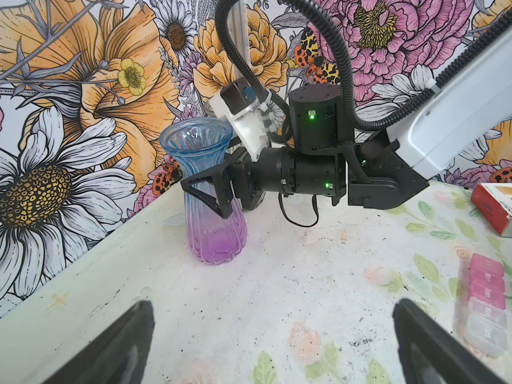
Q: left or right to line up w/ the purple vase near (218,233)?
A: left
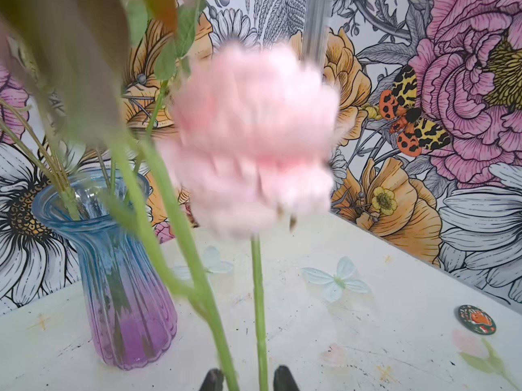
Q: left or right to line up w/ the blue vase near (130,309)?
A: left
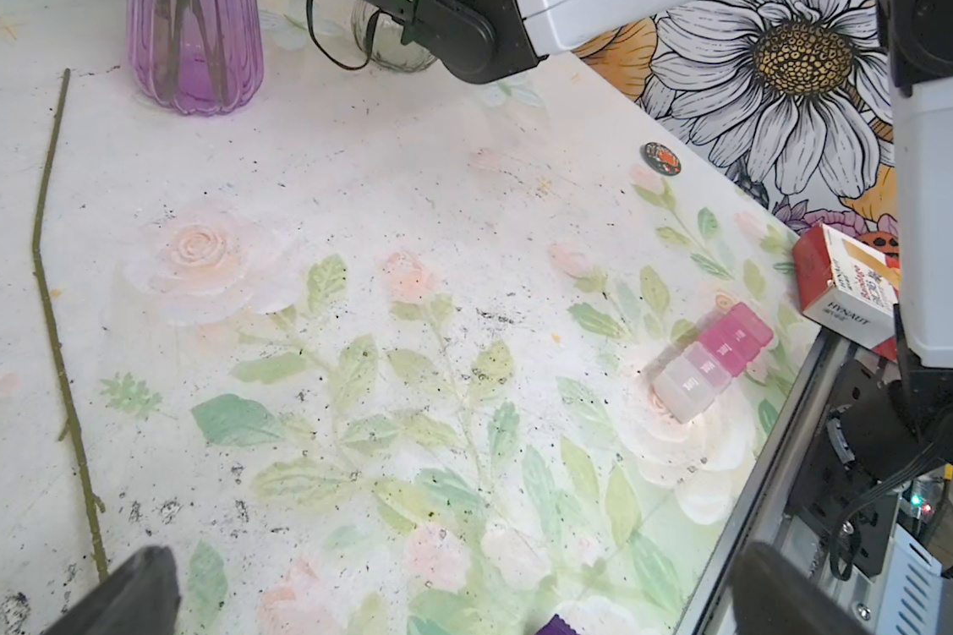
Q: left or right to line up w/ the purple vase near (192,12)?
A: left
